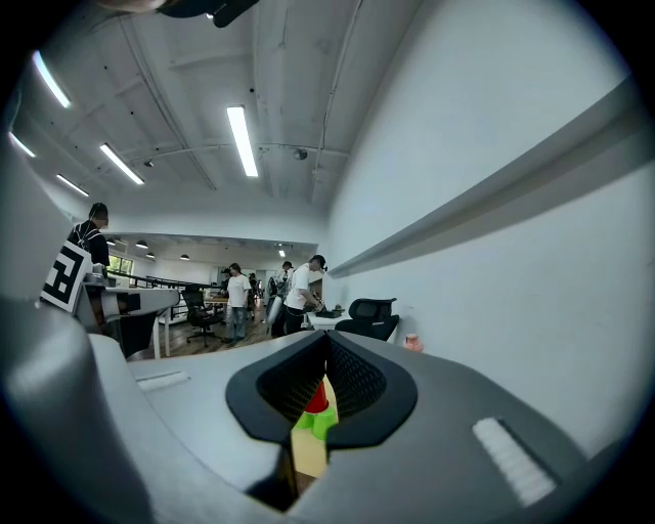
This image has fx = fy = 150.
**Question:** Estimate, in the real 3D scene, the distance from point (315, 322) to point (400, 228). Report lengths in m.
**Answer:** About 1.30 m.

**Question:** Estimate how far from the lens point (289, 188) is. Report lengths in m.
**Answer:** About 3.23 m.

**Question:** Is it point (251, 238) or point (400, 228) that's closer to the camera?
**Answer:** Point (400, 228).

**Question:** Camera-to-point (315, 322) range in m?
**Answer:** About 1.62 m.

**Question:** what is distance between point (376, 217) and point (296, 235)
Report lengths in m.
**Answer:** About 2.41 m.

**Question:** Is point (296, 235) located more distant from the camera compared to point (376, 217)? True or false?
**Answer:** True.

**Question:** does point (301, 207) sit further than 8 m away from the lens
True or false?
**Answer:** False.

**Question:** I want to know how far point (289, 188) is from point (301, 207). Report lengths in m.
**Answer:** About 0.52 m.

